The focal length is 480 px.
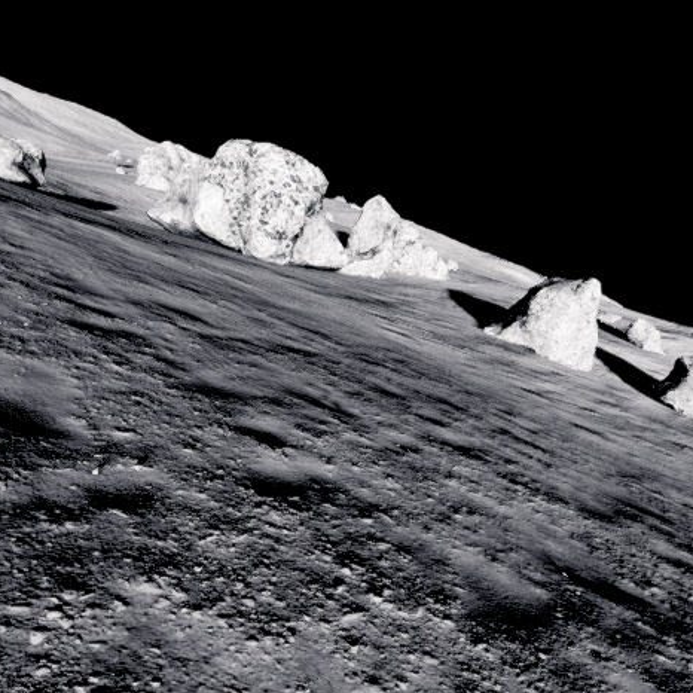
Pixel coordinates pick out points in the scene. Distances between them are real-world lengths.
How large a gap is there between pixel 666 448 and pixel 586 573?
1246 cm

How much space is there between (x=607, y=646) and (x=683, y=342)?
45.8m

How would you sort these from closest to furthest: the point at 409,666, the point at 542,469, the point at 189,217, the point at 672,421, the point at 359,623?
the point at 409,666, the point at 359,623, the point at 542,469, the point at 672,421, the point at 189,217

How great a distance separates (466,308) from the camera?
1336 inches

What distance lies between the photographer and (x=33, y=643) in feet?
7.35

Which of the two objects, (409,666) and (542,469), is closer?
(409,666)

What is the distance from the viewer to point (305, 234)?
3311cm

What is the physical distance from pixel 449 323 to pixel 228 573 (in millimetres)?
24355

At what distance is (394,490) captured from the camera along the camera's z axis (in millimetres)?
5248

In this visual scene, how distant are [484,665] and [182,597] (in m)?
1.98

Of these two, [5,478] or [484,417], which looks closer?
[5,478]

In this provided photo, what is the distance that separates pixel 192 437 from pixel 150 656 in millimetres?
2502

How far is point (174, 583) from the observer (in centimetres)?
286

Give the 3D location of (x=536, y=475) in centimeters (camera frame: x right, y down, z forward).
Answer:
(314, 212, 774)

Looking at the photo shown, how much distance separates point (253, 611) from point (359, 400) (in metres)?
5.35

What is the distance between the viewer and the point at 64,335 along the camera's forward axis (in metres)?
6.17

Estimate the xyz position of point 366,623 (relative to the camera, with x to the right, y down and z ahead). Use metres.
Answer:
(0.14, 1.79, 3.09)

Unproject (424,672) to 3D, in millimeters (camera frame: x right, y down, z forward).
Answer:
(475, 1956, 2861)

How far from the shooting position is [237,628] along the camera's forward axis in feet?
8.87

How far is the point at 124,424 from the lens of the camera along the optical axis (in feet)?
14.8

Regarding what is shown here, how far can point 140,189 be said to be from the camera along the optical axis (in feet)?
220

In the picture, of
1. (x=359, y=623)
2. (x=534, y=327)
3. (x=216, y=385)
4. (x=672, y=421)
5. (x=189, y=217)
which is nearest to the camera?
(x=359, y=623)
